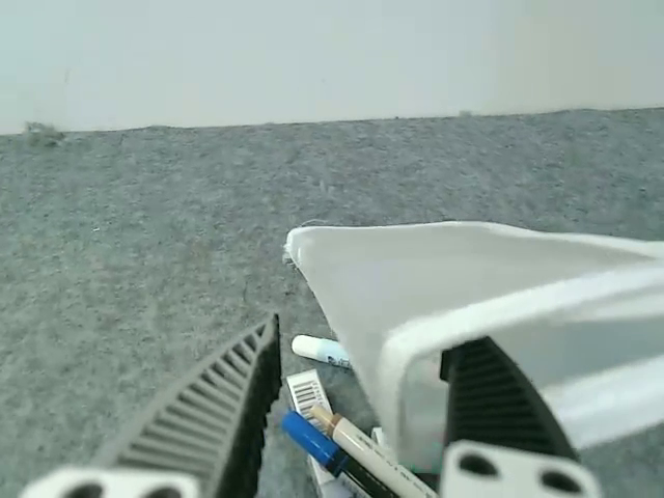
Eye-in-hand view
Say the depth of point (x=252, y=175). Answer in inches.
14.0 inches
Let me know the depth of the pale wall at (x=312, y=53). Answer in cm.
41.4 centimeters
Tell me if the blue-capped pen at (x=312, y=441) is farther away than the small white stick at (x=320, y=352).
no
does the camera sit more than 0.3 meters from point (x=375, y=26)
yes
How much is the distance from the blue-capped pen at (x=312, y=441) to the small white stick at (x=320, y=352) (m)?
0.048 meters
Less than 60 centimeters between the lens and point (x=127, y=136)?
yes
